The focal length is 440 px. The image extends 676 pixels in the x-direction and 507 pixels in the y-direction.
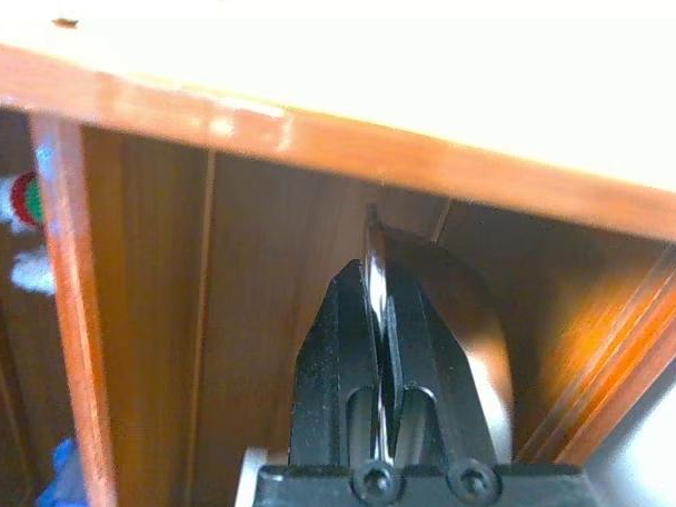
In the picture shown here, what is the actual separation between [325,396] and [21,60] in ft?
0.27

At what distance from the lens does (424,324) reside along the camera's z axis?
0.08 metres

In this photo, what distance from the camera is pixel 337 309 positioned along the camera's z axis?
8.4 cm

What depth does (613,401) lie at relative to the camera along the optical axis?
0.448 feet

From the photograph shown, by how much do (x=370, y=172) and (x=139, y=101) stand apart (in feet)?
0.15

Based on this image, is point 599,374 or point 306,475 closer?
point 306,475

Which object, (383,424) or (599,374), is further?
(599,374)

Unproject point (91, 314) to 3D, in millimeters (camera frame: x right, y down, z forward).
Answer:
(-76, 19, 133)

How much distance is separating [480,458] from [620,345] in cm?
9.3

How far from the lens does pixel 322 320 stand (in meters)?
0.08

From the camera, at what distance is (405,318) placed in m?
0.08

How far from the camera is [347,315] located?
8.3 cm

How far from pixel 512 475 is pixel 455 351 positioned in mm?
22

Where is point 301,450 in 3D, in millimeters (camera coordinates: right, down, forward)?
(-5, 29, 65)

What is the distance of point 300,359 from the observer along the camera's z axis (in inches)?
3.05

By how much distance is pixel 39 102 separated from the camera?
0.08m

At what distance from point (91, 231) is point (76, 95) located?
0.05 m

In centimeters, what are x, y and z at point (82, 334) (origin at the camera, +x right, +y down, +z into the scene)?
(-8.0, 2.5, 13.6)

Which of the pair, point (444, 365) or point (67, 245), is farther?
point (67, 245)

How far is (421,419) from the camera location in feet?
0.23
